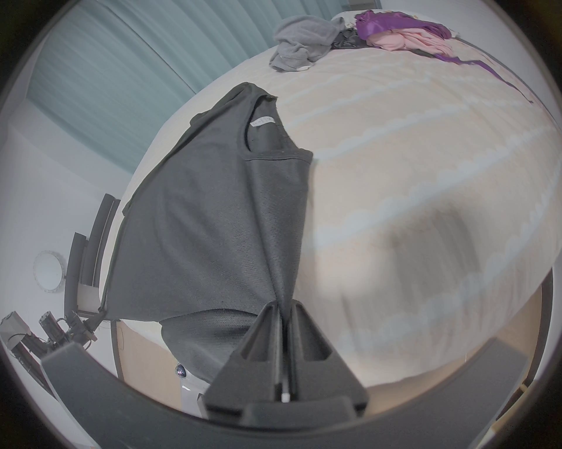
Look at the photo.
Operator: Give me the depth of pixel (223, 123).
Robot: Somewhere near 23.6 centimetres.
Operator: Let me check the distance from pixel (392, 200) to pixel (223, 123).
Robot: roughly 28.9 centimetres
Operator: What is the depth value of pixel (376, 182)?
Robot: 10.7 centimetres.
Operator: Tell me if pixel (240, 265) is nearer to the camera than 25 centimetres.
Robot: Yes
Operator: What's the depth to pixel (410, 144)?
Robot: It's about 10.2 centimetres away.
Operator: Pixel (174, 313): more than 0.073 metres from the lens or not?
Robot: Yes
